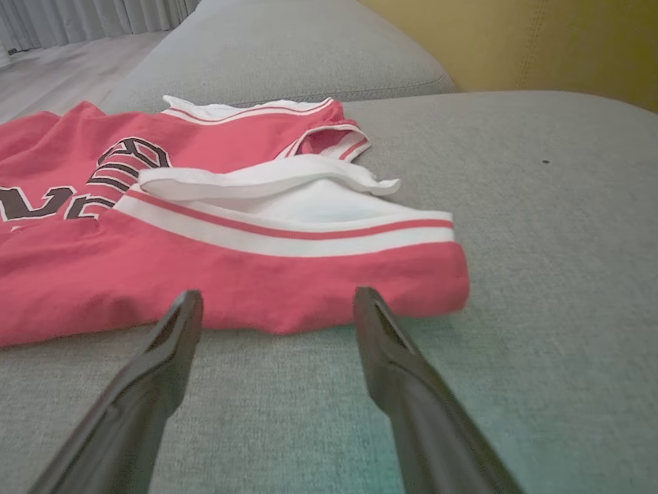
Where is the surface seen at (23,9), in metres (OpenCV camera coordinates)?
(-2.546, -2.014, 2.860)

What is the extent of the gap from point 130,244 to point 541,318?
18.1cm

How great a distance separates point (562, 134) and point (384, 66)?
1.084 ft

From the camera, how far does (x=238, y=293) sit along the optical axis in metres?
0.151

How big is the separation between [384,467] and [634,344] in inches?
4.32

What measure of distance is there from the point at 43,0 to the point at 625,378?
4219 millimetres

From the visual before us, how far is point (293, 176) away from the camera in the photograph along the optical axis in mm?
182

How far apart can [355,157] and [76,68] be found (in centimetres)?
285.7

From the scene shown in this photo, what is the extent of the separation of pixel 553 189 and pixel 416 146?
8.8cm

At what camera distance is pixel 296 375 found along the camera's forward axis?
140 mm

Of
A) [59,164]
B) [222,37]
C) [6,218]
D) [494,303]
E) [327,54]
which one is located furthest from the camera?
[222,37]

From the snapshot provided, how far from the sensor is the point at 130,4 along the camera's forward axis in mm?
3004

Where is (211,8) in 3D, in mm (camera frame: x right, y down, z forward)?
(-338, -687, 1080)

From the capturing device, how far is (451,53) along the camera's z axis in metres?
0.657

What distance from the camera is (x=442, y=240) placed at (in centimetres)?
14.6

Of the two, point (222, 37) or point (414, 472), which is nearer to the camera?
point (414, 472)

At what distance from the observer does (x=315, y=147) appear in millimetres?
262

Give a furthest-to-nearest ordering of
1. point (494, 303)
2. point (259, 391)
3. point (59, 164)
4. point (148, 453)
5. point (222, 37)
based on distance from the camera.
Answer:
point (222, 37), point (59, 164), point (494, 303), point (259, 391), point (148, 453)

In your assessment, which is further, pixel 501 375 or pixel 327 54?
pixel 327 54

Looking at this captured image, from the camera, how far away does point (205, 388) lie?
134 mm

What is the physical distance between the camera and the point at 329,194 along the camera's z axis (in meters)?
0.179

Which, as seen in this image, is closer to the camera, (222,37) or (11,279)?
(11,279)

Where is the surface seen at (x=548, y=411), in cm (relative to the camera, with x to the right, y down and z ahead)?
(7.4, 5.6, 13.4)
